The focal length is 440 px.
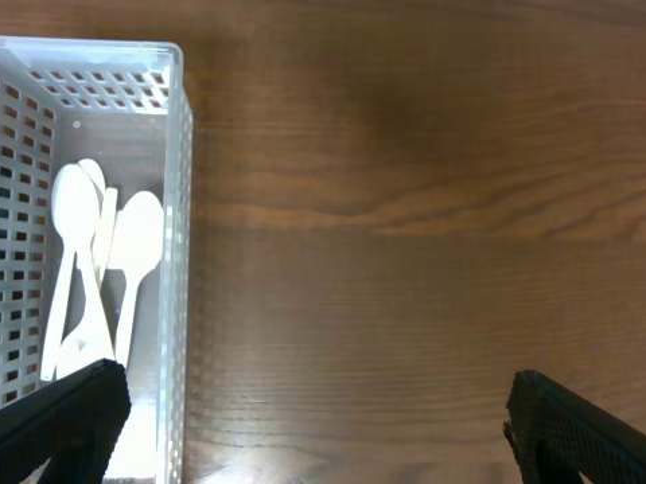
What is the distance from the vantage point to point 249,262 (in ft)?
1.133

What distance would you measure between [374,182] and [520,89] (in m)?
0.151

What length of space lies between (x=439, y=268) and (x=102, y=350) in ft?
0.879

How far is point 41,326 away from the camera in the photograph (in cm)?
32.1

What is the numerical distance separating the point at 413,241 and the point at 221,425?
210 mm

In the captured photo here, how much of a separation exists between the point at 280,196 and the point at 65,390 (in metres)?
0.280

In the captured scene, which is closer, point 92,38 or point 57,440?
point 57,440

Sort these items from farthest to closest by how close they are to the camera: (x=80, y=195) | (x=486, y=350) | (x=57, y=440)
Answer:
(x=486, y=350)
(x=80, y=195)
(x=57, y=440)

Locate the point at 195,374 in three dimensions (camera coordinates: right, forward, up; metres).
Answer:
(-0.098, 0.336, -0.103)

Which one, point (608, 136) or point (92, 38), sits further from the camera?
point (608, 136)

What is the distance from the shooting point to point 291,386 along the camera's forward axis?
342 millimetres

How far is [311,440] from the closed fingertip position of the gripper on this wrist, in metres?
0.273

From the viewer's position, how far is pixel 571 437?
0.075m

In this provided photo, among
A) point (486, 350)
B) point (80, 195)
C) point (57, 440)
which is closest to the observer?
point (57, 440)

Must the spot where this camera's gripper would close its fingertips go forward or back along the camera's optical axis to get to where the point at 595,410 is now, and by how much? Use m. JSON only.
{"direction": "back", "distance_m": 0.021}

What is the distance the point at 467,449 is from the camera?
13.74 inches

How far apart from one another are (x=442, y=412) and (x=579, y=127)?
267 millimetres

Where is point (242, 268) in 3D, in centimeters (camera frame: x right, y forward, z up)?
(-6.3, 34.5, -2.1)

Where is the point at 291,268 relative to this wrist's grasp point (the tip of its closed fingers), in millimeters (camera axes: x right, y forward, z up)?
(-23, 253, 14)

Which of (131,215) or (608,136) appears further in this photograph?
(608,136)

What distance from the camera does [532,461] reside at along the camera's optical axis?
87 mm

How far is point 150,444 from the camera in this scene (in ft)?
1.073

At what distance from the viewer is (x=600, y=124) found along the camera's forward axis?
37.7 centimetres

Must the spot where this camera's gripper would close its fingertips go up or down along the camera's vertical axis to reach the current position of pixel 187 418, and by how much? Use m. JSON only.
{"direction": "down", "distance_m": 0.102}

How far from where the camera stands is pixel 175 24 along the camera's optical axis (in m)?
0.353

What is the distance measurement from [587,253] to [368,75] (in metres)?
0.236

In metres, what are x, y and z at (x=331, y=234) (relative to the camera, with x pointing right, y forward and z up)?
(0.007, 0.352, 0.006)
